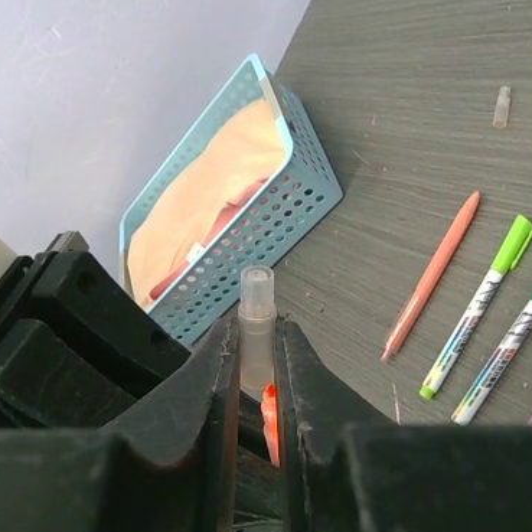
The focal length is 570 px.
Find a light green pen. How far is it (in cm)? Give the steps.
Position in the image: (521, 232)
Edge pixels: (428, 398), (528, 219)
Size in pixels = sqrt((528 - 428)^2 + (398 - 219)^2) = 205 px
Real size ≈ 13.8 cm
Distance = focal length * real size / size in pixels = 570 * 13.8 / 205 = 38.4 cm
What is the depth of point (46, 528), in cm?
3.1
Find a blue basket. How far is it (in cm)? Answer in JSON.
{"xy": [303, 192], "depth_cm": 52.9}
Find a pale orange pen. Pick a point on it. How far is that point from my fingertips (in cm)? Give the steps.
Where the fingertips would meet: at (253, 328), depth ≈ 14.9 cm
Pale orange pen: at (440, 260), depth ≈ 42.3 cm
Forward = object depth - fingertip depth = 42.3 - 14.9 = 27.4 cm
Right of the fingertips ≈ 13.5 cm
Down from the fingertips ≈ -1.8 cm
Straight-line distance = sqrt(forward^2 + right^2 + down^2) = sqrt(27.4^2 + 13.5^2 + (-1.8)^2) = 30.6 cm
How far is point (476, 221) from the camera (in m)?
0.419
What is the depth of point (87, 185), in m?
0.751
